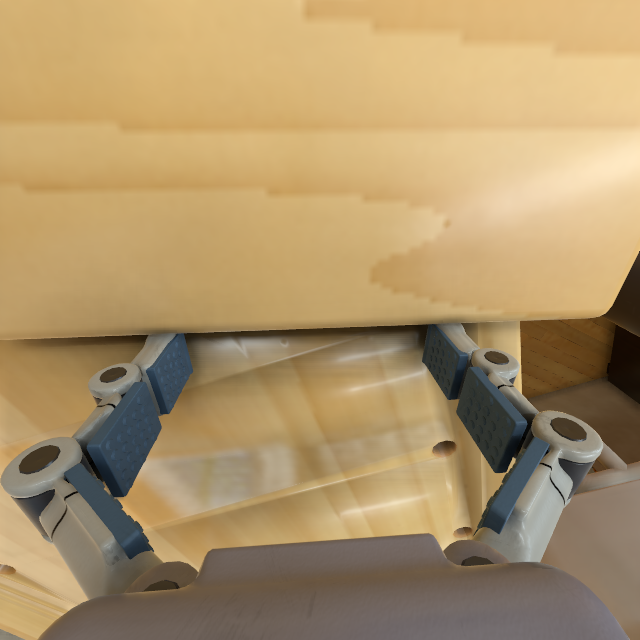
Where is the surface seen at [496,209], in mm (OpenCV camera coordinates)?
(60, -38, 105)

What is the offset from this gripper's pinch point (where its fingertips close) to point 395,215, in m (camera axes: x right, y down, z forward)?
(0.031, -0.046, -0.036)

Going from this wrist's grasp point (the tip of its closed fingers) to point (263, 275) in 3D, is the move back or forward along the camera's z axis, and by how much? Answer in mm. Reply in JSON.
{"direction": "back", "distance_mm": 28}

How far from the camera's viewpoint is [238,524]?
0.713ft

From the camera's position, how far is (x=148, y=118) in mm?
87

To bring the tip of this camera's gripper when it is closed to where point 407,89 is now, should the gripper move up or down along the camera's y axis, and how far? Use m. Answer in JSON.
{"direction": "up", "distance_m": 0.077}

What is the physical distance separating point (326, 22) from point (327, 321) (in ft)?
0.291

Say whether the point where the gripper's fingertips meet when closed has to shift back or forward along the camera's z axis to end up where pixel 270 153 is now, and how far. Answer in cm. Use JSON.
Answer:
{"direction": "back", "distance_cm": 4.7}

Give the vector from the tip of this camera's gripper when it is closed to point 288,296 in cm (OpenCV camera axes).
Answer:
(-0.7, -2.0, -2.4)

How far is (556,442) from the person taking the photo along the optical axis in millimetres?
77

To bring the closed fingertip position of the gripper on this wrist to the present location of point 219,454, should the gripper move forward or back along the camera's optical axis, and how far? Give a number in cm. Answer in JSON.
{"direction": "forward", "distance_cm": 4.2}

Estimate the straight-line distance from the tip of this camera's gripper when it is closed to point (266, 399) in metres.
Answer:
0.046

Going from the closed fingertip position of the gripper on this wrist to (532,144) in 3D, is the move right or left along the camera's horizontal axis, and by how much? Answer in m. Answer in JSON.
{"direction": "right", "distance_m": 0.071}

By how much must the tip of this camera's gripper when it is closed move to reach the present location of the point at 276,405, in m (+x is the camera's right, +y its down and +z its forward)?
(-0.018, 0.035, 0.026)

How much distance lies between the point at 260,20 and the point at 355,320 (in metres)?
0.093

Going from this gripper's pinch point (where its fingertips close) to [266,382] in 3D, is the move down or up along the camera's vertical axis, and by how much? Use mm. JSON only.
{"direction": "down", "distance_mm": 21}

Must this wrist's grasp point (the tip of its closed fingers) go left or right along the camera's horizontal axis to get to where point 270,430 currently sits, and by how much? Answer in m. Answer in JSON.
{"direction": "left", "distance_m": 0.023}

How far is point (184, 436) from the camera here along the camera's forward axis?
0.173 meters

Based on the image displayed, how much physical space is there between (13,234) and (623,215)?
20.7 cm

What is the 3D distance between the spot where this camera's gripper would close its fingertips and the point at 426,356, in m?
0.054
